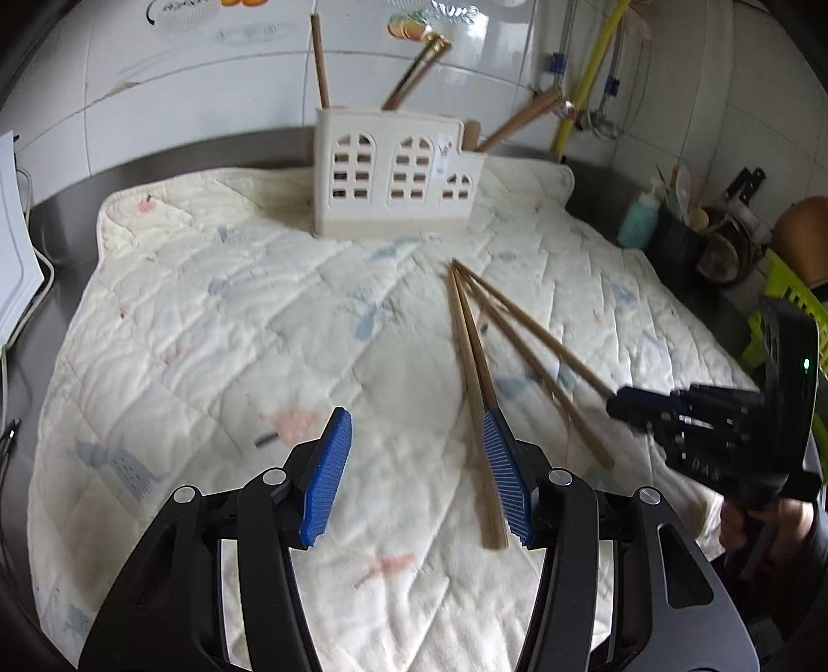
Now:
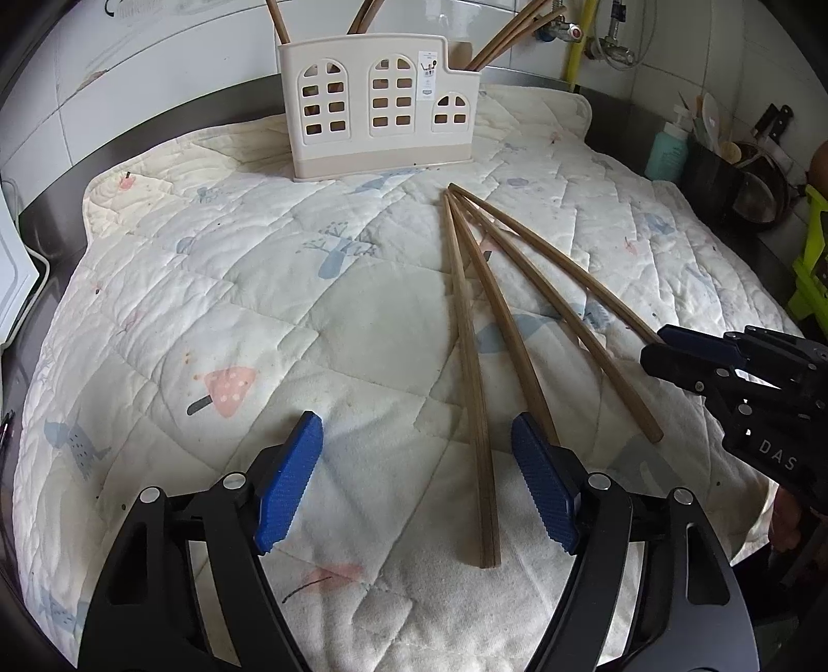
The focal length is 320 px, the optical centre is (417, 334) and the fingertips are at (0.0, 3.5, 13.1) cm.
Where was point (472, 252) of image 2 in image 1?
[471, 324]
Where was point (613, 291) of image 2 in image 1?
[580, 357]
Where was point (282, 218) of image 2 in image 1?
[310, 276]
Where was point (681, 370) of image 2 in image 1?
[636, 412]
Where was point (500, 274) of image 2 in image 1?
[495, 344]
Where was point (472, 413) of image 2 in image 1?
[480, 448]
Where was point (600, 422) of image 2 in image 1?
[567, 455]
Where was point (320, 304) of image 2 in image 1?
[361, 362]
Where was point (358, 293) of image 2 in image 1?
[391, 356]
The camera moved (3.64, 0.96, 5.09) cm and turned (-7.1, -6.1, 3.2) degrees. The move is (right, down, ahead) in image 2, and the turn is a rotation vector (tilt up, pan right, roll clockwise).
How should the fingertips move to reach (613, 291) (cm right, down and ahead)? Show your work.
Same point in image 1: (580, 357)
Lens distortion: too large to triangulate
Depth by eye: about 17.8 cm
Right of the camera: about 12.7 cm
Down from the camera: about -2.8 cm
From the fingertips = (right, down, depth) - fingertips = (12.7, -2.8, 17.8) - (0.0, 3.5, 13.1) = (12.7, -6.3, 4.7) cm
Is that point where the fingertips would close? no
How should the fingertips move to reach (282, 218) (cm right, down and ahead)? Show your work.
Same point in image 1: (310, 276)
Lens distortion: too large to triangulate
Depth by eye: about 22.2 cm
Right of the camera: about -10.6 cm
Down from the camera: about -9.0 cm
From the fingertips = (right, down, depth) - fingertips = (-10.6, -9.0, 22.2) - (0.0, 3.5, 13.1) = (-10.6, -12.5, 9.1) cm
Is that point where the fingertips would close? no
